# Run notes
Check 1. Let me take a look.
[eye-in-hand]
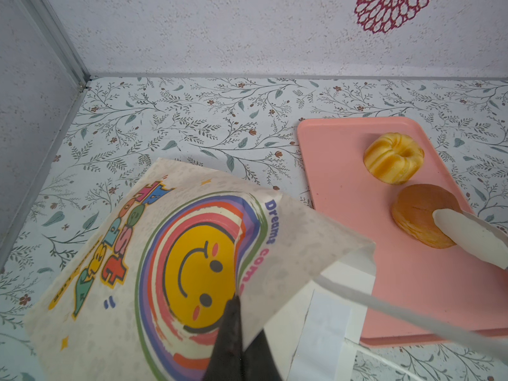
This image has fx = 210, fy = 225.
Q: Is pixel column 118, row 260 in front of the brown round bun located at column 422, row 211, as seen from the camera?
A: yes
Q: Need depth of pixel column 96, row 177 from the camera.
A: 37.7 cm
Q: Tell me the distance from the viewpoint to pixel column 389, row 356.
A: 29.4 cm
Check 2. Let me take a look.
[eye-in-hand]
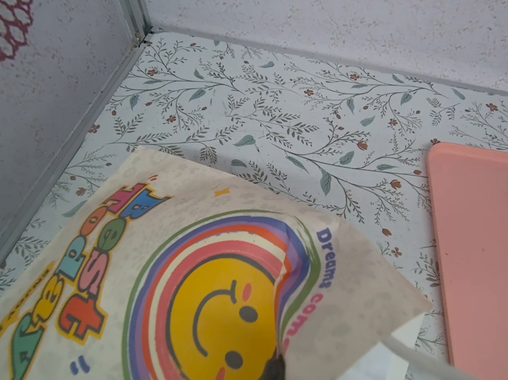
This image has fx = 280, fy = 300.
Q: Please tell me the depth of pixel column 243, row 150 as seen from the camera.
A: 41.5 cm
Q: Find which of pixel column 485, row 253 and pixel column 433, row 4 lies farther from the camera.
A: pixel column 433, row 4
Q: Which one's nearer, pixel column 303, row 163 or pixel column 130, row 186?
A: pixel column 130, row 186
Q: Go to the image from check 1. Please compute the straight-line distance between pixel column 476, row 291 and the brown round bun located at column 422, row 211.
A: 13.0 cm
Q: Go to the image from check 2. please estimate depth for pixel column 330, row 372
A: 7.6 cm
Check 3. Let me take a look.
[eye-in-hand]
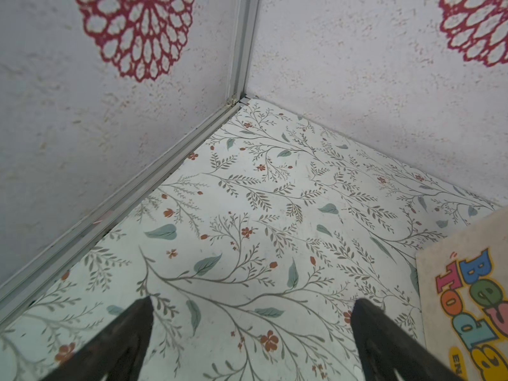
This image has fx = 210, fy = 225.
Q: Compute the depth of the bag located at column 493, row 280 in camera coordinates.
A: 18.4 cm
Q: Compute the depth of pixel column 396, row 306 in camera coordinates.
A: 24.5 cm
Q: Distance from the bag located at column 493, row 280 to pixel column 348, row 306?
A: 12.1 cm
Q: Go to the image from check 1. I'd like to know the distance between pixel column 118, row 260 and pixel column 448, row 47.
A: 81.5 cm
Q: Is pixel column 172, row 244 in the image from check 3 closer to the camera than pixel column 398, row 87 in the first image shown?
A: yes
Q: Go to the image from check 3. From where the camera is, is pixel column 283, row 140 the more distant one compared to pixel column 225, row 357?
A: yes
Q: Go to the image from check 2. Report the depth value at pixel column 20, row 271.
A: 33.3 cm
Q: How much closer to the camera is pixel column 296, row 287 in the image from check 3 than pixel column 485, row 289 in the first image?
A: 10.9 cm
